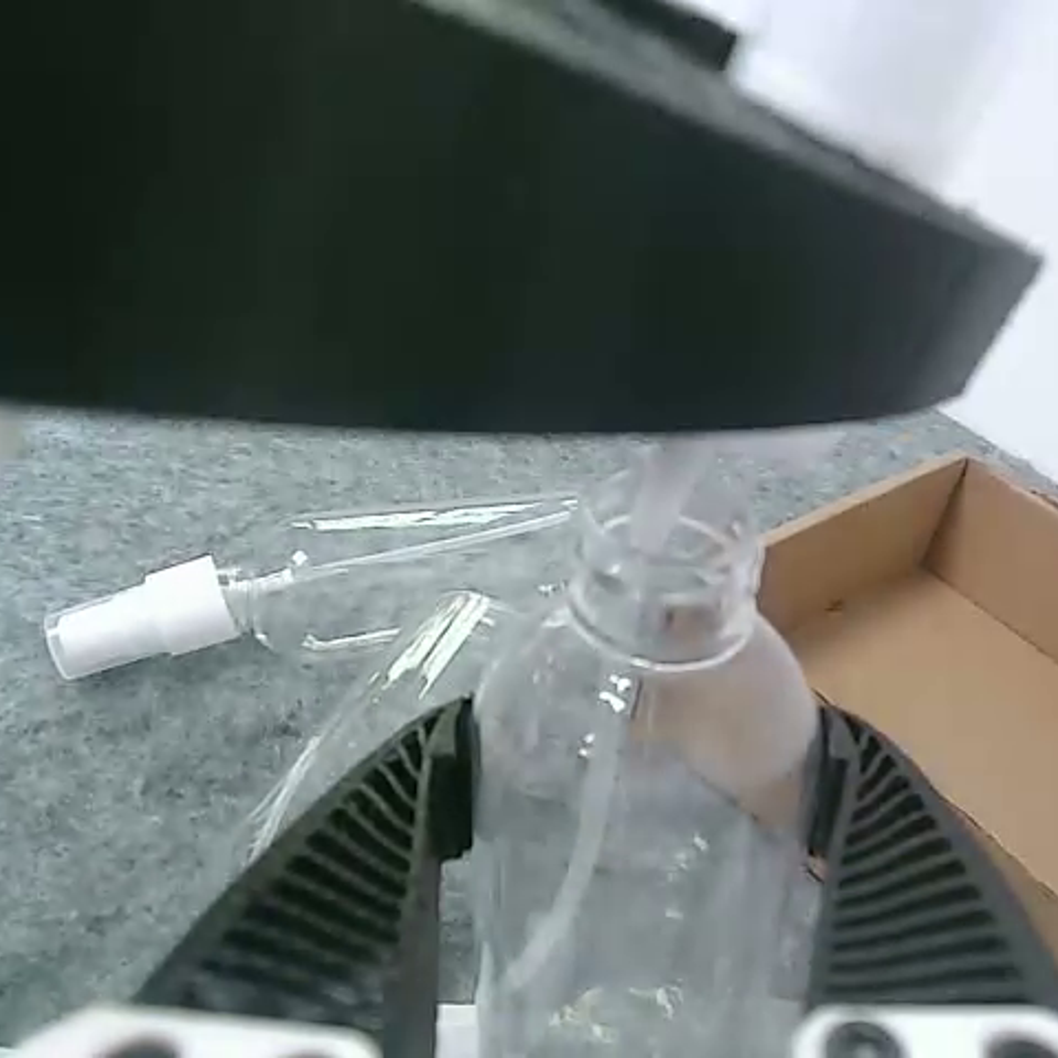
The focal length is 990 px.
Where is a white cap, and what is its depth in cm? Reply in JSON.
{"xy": [177, 611], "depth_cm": 25.9}
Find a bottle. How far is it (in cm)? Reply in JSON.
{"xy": [325, 585], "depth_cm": 30.7}
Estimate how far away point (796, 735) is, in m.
0.12
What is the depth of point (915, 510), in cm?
36.3
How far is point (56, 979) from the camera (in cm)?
19.9
